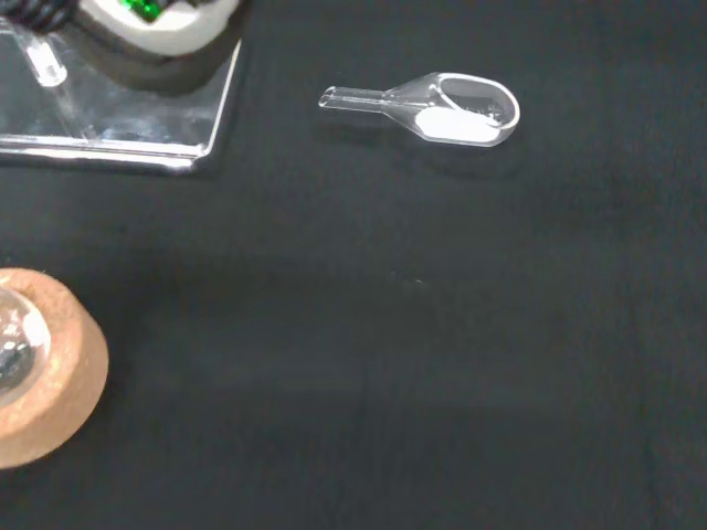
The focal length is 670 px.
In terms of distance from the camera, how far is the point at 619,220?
13.21 inches

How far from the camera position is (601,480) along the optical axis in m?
0.272

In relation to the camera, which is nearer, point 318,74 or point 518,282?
point 518,282

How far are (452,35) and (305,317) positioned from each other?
0.204 metres

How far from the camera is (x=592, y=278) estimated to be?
319mm

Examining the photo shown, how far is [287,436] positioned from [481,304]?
0.349ft

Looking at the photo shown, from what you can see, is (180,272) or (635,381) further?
(180,272)

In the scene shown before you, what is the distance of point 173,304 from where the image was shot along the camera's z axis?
319mm

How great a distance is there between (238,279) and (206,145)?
3.40 inches

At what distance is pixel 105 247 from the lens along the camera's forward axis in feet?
1.104

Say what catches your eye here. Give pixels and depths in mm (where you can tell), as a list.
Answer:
- cork ring [45, 381]
- weighing funnel [453, 108]: 358 mm

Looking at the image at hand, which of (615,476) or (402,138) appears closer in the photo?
(615,476)

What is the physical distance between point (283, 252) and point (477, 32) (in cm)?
18.8

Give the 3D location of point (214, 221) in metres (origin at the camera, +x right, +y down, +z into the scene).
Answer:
(-0.072, -0.023, 0.343)

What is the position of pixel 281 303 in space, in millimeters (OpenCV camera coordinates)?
(-36, 18, 318)

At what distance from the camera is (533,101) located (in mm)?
378

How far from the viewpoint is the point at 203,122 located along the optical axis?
0.374 m

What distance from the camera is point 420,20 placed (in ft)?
1.358
